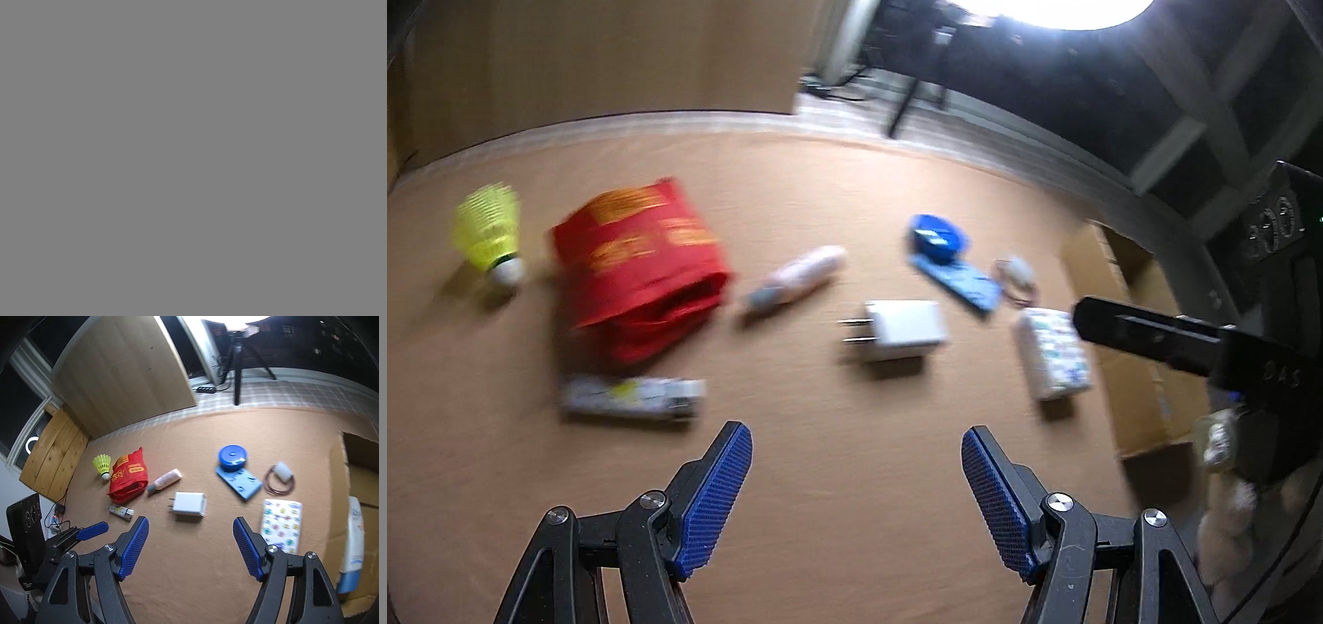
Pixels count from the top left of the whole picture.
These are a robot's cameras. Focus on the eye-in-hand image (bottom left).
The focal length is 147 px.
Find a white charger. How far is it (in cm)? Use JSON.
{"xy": [189, 507], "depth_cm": 22.2}
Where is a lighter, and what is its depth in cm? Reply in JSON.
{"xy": [121, 512], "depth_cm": 29.5}
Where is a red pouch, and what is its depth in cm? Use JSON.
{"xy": [129, 479], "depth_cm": 29.0}
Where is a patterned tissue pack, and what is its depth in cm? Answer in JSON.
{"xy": [281, 526], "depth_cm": 15.0}
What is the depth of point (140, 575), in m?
0.221
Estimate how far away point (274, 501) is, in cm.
17.0
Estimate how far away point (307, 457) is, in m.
0.194
